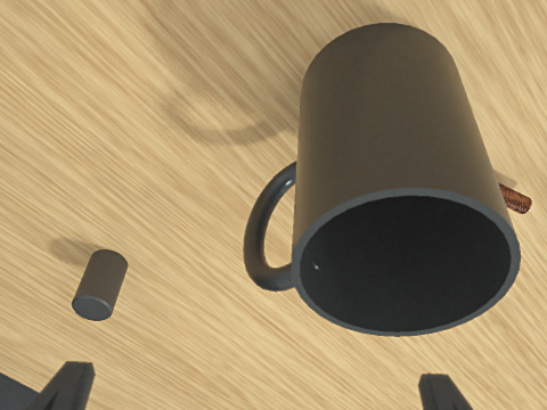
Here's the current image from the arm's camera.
Prompt: Has the cylinder located at (x=100, y=285) got more than 8.7 inches of space between it and the camera? (yes/no)
Response: Yes.

Prompt: Is the spot at (x=455, y=368) further back in the scene than the mug located at (x=377, y=147)? (yes/no)
Response: Yes.

Prompt: How far would I have to move to get from the mug located at (x=377, y=147) to the spot at (x=513, y=68) in a straight line? Answer in inches.
Response: ~4.6 inches

Prompt: Estimate how far the spot at (x=22, y=157) lies from the cylinder located at (x=100, y=285) in the physical scene. Answer in inches.
Response: I'd say 3.5 inches.

Prompt: If you stretched a string from the spot at (x=161, y=302) straight to the spot at (x=455, y=368), how long would it be? Answer in inches.
Response: Around 9.0 inches, point to point.

Prompt: Find the depth of the spot at (x=315, y=210). Answer in inches.
Response: Roughly 7.2 inches from the viewpoint.

Prompt: How far is the spot at (x=22, y=157) from me, looking through this camera? Answer in inches.
Response: 12.4 inches or so.

